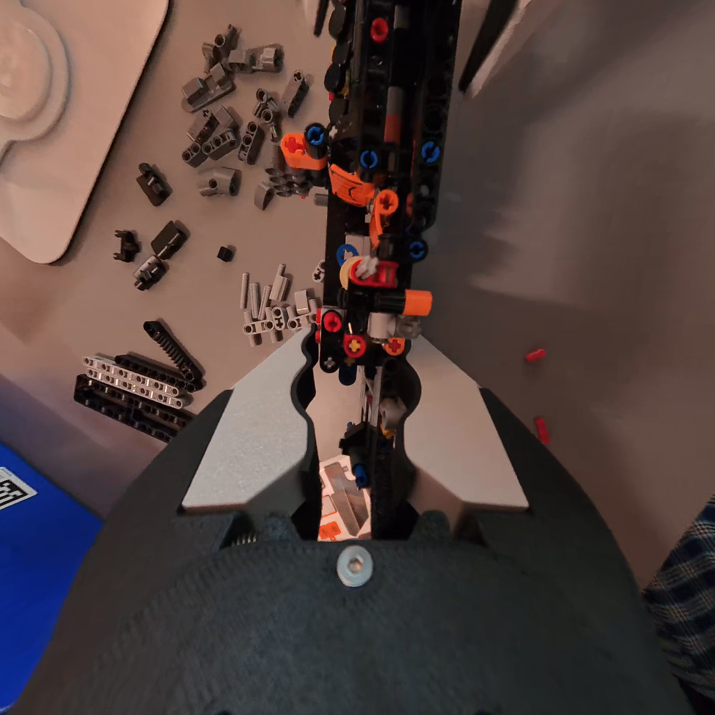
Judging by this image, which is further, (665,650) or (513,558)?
(665,650)

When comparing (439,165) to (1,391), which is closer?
(439,165)

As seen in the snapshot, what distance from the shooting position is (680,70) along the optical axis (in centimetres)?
14.8

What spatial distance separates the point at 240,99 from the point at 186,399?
0.679 feet

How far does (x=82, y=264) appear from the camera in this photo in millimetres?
233

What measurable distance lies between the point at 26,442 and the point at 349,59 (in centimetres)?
37.7

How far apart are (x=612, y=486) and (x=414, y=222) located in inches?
7.74

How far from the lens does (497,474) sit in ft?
0.22

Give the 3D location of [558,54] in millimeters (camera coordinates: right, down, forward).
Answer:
(106, -159, 157)

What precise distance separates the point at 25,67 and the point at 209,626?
0.36m

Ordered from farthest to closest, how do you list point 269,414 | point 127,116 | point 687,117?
point 127,116
point 687,117
point 269,414

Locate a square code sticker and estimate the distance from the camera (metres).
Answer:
(10, 492), 0.238 metres

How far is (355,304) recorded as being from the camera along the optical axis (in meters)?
0.10

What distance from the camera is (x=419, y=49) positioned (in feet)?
0.28

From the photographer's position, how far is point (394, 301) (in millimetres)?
88

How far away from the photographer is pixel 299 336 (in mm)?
120

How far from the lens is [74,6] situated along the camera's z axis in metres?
0.21

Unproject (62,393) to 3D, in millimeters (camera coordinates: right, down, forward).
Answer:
(-247, 30, 251)
